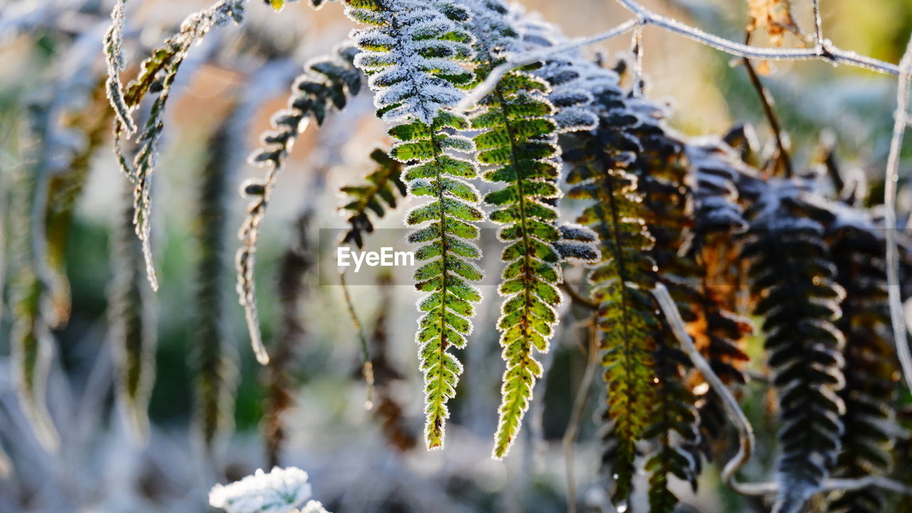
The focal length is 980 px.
**From the camera's point of view, is the bare branch @ <536, 58> or pixel <376, 188> farther away? Use a full sentence.**
Between pixel <376, 188> and the bare branch @ <536, 58>, the more distant from the lens is pixel <376, 188>.

**Estimate the true distance between the fern leaflet @ <273, 153> and the fern stem @ <361, 343>. Use a full sentence.**
The segment joining the fern leaflet @ <273, 153> and the fern stem @ <361, 343> has a length of 7.5 centimeters.

**How far is the fern leaflet @ <273, 153> from where the picture was taken? Use a full sentence.**
Looking through the camera, the fern leaflet @ <273, 153> is about 34.6 centimeters away.

**Tell me the distance from the viewpoint to the fern stem @ <361, 343>. Use a full sentence.**
The fern stem @ <361, 343> appears at a camera distance of 35.6 centimeters.

**From the camera, how far is the fern midrib @ <524, 232>? Use a full sentence.**
The estimated depth of the fern midrib @ <524, 232> from the camera is 30.8 centimeters.

**Would you say pixel <58, 102> or the fern frond @ <629, 298> is farther from the camera? Use a full sentence.**
Between pixel <58, 102> and the fern frond @ <629, 298>, the object deeper in the scene is pixel <58, 102>.

